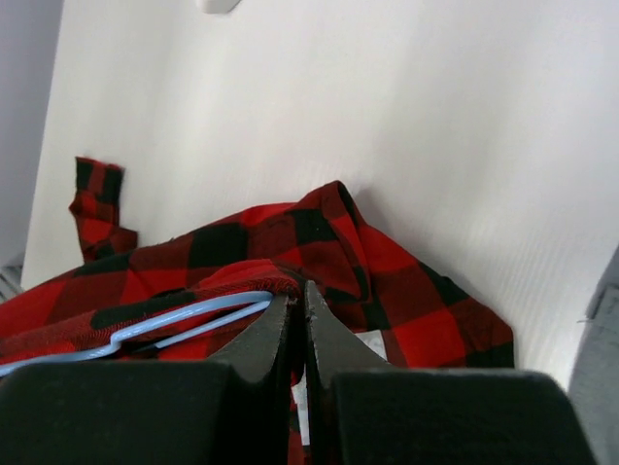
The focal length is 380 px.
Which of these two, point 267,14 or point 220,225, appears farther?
point 267,14

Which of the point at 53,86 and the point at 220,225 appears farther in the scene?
the point at 53,86

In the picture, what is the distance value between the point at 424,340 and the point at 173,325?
160 millimetres

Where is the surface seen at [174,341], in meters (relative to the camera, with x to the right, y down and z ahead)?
(-0.059, 0.048, 0.165)

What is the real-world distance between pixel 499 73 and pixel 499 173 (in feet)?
0.218

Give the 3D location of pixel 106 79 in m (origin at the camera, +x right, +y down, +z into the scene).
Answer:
(-0.266, -0.200, 0.494)

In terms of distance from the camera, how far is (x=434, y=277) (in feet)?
0.848

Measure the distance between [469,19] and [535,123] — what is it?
0.283 ft

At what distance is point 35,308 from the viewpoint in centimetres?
23.3

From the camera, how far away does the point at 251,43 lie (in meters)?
0.364

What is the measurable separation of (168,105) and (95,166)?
0.150 m

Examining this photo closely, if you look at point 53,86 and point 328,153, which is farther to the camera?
point 53,86

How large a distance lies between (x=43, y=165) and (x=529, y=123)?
655 mm

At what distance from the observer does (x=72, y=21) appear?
1.765 ft

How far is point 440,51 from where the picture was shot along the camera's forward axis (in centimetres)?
27.1

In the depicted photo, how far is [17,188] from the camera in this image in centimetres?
64.2

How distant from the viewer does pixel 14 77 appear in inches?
23.15

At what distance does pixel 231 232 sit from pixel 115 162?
0.286 meters

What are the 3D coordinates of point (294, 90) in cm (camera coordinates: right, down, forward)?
(-1.3, -12.5, 33.8)

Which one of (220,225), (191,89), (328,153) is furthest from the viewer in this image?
(191,89)

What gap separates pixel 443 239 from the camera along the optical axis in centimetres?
27.0

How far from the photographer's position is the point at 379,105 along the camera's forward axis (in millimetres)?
296

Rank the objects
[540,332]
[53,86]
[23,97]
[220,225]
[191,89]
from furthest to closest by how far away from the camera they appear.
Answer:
[23,97]
[53,86]
[191,89]
[220,225]
[540,332]
